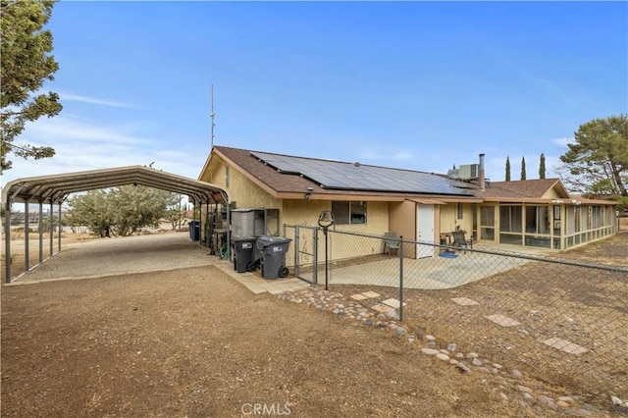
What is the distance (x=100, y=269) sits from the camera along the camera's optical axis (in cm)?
865

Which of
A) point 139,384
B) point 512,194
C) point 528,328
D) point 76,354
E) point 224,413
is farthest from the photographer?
point 512,194

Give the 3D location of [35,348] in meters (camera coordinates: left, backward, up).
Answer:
(3.76, -3.75, -1.89)

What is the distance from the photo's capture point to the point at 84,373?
3164mm

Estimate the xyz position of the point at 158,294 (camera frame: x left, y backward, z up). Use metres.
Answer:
(3.41, -6.09, -1.88)

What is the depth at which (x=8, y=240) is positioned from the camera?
6.72 metres

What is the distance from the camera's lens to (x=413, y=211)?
33.2 ft

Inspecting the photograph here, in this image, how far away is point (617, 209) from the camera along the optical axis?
73.8 ft

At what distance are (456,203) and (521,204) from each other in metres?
2.61

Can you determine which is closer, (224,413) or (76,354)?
(224,413)

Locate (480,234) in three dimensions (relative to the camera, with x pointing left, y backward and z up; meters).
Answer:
(-8.44, -14.07, -1.27)

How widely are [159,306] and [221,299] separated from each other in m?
1.14

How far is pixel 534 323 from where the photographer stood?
14.8 feet

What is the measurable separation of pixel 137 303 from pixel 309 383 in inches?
170

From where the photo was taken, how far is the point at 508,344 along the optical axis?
3820mm

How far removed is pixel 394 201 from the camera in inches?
418

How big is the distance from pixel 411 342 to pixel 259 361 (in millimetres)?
2081

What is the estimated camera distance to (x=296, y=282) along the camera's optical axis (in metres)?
7.04

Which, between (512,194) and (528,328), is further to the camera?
(512,194)

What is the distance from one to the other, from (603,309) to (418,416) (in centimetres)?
516

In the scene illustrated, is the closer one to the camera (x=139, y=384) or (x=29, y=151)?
(x=139, y=384)

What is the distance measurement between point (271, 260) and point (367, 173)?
752 centimetres

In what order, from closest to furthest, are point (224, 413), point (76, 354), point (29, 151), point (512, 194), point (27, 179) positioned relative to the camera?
point (224, 413) → point (76, 354) → point (27, 179) → point (29, 151) → point (512, 194)
